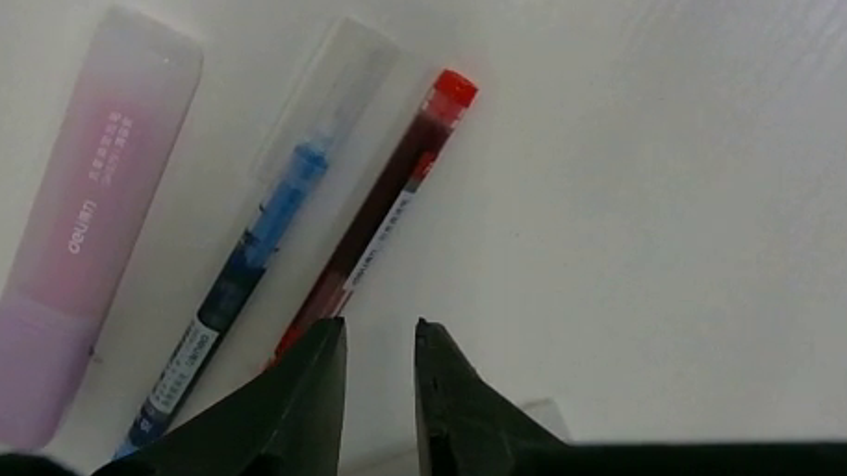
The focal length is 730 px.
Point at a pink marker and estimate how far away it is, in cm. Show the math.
Location: (138, 80)
Edges: (30, 214), (130, 252)
Span in pixels = √((130 - 30)² + (252 - 214)²) = 107 px
Physical span ≈ 2.4 cm
Depth = focal length · physical span / span in pixels = 730 · 2.4 / 107 = 16.4 cm
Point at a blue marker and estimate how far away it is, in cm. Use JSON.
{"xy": [356, 58], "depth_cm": 16.6}
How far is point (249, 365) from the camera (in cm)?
19.8
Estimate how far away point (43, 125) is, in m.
0.174
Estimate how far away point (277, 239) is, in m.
0.178
